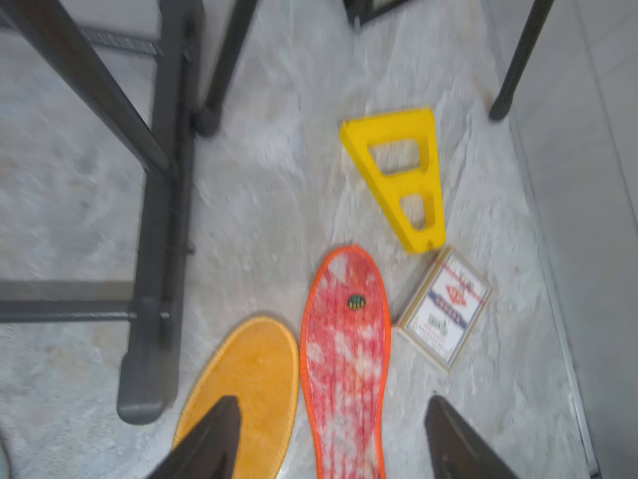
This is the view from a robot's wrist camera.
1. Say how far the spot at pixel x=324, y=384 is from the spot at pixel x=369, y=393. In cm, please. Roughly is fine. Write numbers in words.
four centimetres
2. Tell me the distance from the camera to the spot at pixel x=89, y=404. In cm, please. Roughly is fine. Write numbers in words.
eighteen centimetres
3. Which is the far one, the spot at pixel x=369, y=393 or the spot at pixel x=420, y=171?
the spot at pixel x=420, y=171
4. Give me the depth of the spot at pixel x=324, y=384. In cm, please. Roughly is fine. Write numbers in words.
twenty-one centimetres
